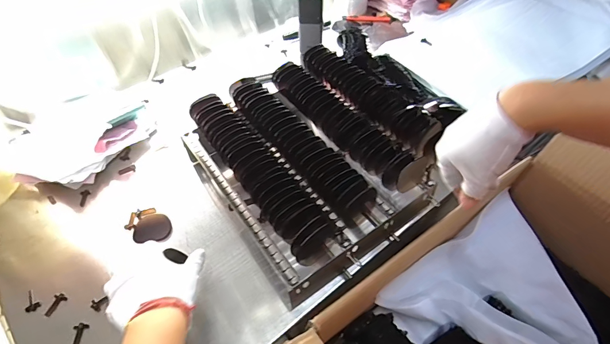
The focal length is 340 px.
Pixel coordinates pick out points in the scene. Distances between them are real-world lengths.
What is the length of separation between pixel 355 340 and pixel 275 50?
63.6cm

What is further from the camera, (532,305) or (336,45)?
(336,45)

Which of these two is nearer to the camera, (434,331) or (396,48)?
(434,331)

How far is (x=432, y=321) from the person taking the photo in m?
0.51

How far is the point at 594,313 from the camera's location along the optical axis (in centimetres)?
49.5

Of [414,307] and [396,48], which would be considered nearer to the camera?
[414,307]

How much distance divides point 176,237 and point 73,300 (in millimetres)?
142

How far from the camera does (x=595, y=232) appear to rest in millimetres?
484

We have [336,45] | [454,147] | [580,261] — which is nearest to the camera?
[454,147]

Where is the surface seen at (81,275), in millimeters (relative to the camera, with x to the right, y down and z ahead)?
(-297, 137, 448)

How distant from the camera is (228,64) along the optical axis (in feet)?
2.53

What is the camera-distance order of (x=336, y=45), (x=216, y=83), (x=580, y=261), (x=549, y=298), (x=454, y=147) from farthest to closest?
(x=336, y=45) → (x=216, y=83) → (x=580, y=261) → (x=549, y=298) → (x=454, y=147)

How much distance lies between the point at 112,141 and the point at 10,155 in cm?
16.7

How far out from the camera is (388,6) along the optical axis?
89.8cm

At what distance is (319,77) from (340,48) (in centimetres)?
29.8

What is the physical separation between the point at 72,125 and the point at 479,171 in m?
0.69

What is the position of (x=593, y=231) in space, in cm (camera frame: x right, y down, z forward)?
(41.5, 8.6, 48.6)

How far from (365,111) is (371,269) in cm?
22.9

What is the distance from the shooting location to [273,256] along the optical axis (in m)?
0.40

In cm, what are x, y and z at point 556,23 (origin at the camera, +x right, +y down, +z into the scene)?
(57.0, -33.5, 76.4)

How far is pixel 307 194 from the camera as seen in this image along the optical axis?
430 millimetres

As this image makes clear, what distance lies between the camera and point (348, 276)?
0.44 meters

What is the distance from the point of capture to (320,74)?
55.7cm
